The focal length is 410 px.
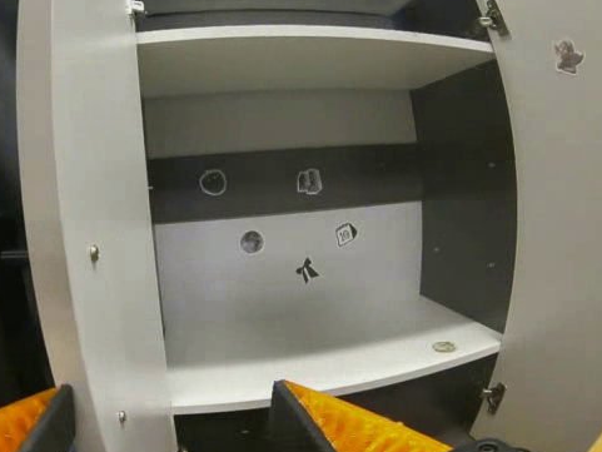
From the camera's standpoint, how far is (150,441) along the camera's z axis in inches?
9.52

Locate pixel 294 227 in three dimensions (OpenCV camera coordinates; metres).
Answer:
(-0.010, 0.002, 0.668)

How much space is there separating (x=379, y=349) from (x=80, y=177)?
50.0 cm

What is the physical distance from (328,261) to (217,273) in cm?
19.3

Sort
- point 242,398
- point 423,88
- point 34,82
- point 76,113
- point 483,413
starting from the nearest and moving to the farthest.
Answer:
point 34,82, point 76,113, point 242,398, point 483,413, point 423,88

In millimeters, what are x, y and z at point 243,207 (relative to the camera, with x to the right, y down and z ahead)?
(-92, -34, 639)

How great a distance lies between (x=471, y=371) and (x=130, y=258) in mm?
572

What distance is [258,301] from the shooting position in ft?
2.178

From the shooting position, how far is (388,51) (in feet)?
1.477

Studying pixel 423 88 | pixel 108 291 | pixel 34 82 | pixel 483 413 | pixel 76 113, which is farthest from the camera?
pixel 423 88

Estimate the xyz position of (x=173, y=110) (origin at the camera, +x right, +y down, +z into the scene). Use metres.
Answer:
(-0.195, -0.210, 0.588)

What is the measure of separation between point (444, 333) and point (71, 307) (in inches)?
22.32

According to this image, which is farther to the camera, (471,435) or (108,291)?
(471,435)

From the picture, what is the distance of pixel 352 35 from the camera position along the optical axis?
0.391m

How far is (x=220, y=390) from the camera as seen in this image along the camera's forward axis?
43.8 centimetres

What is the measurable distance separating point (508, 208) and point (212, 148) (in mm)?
459

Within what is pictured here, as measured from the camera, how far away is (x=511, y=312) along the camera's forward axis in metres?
0.490

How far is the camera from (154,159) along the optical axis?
58.8 cm

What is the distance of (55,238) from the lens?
0.124 meters

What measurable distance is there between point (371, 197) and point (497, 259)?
0.261m

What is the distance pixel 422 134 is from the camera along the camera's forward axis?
2.254 feet

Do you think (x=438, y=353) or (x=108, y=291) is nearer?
(x=108, y=291)

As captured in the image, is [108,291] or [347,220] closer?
[108,291]
